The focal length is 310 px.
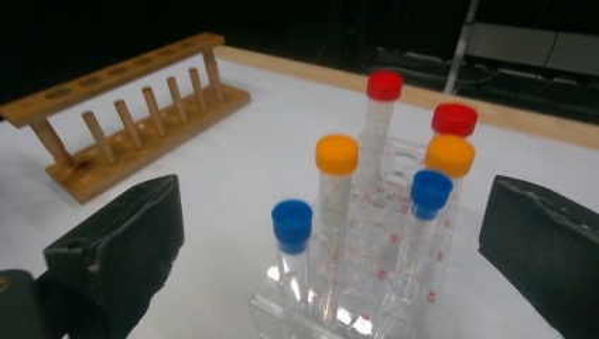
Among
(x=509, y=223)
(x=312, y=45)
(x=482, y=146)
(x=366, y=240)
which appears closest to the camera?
(x=509, y=223)

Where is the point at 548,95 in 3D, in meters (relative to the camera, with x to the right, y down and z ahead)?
(1.315, -0.394, 1.597)

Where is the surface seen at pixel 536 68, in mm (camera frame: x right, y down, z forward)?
(1335, -572, 1707)

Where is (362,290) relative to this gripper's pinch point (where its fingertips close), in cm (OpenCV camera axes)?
(2.2, 5.0, 3.6)

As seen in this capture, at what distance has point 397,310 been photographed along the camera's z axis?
5.49 inches

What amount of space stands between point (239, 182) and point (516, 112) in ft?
1.288

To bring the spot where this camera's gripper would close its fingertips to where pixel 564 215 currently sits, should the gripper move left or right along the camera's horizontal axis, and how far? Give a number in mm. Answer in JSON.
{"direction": "right", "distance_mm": 49}

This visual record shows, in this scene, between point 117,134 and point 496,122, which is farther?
point 496,122

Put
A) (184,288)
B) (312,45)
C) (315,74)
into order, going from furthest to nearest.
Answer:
(312,45) → (315,74) → (184,288)

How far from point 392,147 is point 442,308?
4.57 inches

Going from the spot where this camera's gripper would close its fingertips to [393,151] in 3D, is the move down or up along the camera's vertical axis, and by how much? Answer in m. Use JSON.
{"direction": "up", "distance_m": 0.022}

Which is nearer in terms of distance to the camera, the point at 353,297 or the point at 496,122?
the point at 353,297

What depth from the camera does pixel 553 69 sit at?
65.77 inches

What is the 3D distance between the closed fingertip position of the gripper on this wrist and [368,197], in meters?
0.091

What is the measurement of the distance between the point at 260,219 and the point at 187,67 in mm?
399

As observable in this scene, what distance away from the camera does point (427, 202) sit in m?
0.131

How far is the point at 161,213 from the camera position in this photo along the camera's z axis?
7.5cm

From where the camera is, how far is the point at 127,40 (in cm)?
92.0

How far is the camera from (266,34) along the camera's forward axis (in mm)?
1531

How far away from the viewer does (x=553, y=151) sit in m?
0.326

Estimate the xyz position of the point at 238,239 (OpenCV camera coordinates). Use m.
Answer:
(-0.050, 0.058, 0.256)

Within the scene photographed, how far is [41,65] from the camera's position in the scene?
726mm

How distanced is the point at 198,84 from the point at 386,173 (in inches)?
9.87

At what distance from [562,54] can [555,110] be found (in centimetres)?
30.8

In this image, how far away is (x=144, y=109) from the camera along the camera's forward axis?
16.86 inches

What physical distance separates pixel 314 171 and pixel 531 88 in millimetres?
1889

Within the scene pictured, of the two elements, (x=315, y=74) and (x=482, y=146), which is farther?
(x=315, y=74)
